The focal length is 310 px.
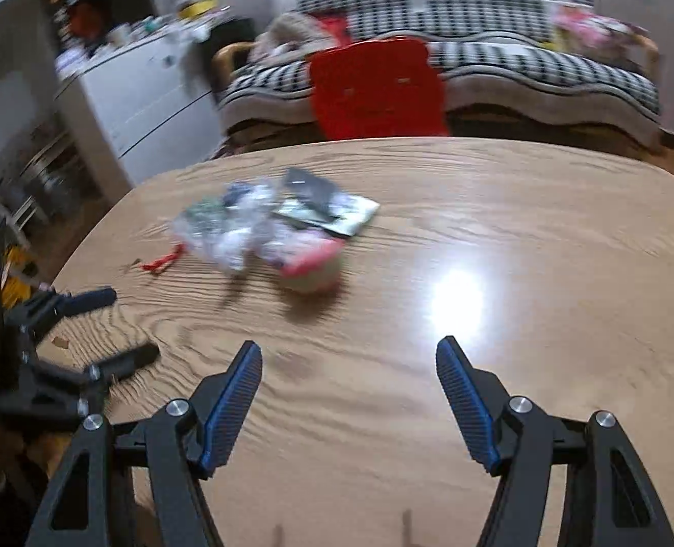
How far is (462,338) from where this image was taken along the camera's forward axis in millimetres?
217

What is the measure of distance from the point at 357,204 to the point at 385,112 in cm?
51.5

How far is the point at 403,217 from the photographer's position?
0.321 metres

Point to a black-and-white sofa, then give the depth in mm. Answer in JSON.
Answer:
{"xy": [502, 65], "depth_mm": 668}

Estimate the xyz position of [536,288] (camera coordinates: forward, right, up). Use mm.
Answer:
(225, 168, -13)

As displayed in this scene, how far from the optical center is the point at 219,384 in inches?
3.42

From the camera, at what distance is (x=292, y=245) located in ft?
0.894

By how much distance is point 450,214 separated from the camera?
12.15 inches

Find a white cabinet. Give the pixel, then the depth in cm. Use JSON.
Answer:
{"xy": [145, 90], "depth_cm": 109.2}

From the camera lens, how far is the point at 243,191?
32.4 centimetres

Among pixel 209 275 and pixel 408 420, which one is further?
pixel 209 275

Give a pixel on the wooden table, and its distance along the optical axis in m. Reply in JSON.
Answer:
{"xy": [553, 264], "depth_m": 0.235}

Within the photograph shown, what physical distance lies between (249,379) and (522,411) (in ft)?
0.278

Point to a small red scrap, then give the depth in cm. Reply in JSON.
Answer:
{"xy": [160, 261], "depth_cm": 36.3}

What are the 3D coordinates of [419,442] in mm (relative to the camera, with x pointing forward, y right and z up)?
(176, 52, -110)

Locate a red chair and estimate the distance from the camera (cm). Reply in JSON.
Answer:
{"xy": [375, 90], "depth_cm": 68.0}

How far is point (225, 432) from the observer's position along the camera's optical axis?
0.243ft

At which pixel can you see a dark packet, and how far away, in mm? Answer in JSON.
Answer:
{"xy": [314, 192], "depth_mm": 332}

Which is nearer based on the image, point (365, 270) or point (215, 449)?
point (215, 449)

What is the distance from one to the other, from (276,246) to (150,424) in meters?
0.245

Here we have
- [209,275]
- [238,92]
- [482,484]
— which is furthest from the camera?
[238,92]

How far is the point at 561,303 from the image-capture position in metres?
0.209

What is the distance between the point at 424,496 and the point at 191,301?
0.286 meters
